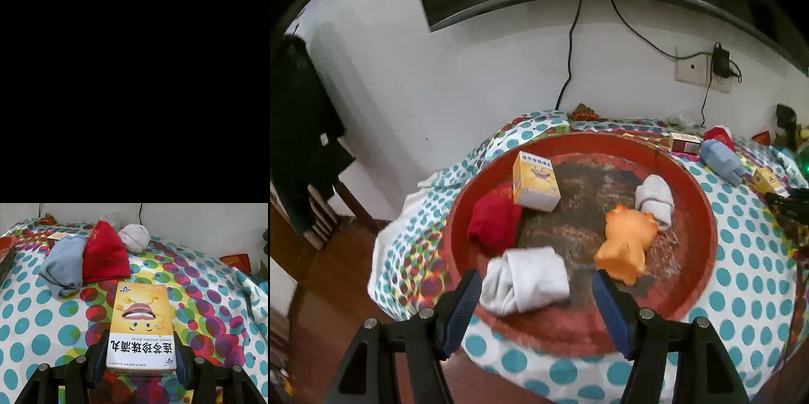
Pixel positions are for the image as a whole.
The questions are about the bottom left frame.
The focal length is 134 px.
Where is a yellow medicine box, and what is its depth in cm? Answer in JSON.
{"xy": [140, 326], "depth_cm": 10.0}
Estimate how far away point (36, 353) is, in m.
0.097
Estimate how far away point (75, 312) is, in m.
0.136
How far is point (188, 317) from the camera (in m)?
0.152
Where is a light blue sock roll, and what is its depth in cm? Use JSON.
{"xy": [62, 268], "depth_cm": 12.3}
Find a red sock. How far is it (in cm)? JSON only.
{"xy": [105, 256], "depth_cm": 16.5}
